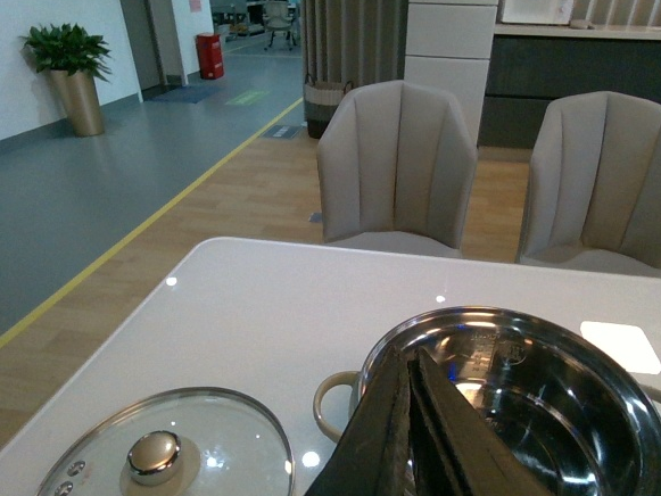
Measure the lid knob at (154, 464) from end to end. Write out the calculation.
Physical size ≈ 4.5 cm
Opposite edges: (154, 431), (154, 485)
Apparent size = 485 − 431 = 54 px
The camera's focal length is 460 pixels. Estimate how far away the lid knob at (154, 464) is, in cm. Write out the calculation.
Distance from the camera = focal length × physical size ÷ apparent size = 460 × 4.5 ÷ 54 = 38.3 cm
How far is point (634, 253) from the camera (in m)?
1.395
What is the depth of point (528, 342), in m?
0.439
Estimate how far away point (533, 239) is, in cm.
136.5
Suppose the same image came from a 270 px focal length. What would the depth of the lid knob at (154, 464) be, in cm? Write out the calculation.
Distance from the camera = focal length × physical size ÷ apparent size = 270 × 4.5 ÷ 54 = 22.5 cm
